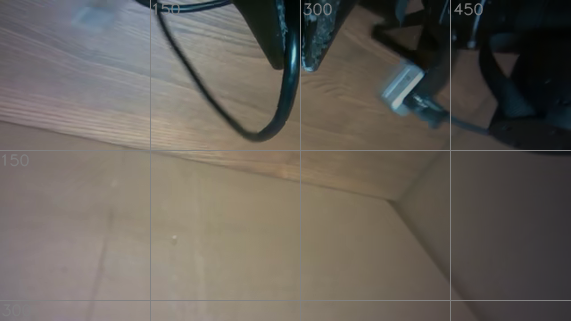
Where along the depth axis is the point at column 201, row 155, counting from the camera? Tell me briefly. Roughly 66.3 cm from the viewpoint.
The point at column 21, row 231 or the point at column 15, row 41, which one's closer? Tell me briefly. the point at column 21, row 231
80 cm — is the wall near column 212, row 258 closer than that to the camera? Yes.
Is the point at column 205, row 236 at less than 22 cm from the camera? No.
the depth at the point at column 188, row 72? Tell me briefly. 54.1 cm, roughly.
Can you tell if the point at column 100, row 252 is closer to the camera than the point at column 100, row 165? Yes.
